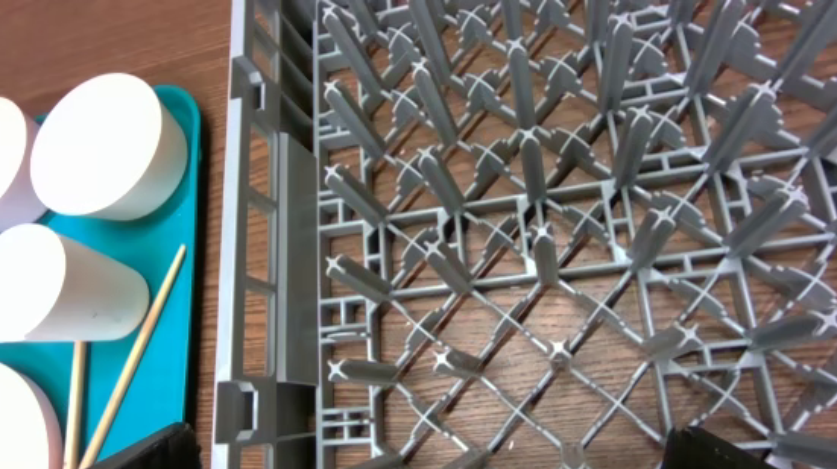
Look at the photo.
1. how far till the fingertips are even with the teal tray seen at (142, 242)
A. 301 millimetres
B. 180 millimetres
A. 301 millimetres
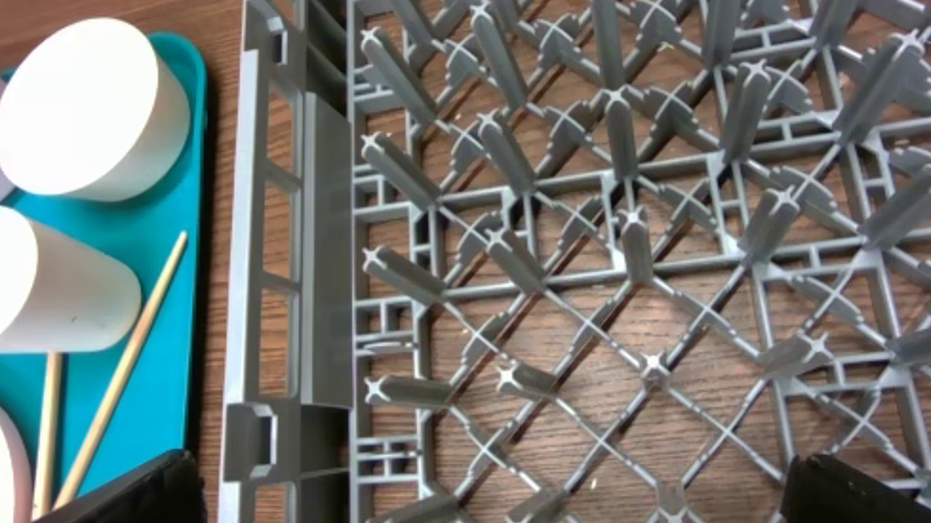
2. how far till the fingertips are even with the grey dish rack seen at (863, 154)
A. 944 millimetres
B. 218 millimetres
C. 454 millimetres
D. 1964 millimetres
B. 218 millimetres
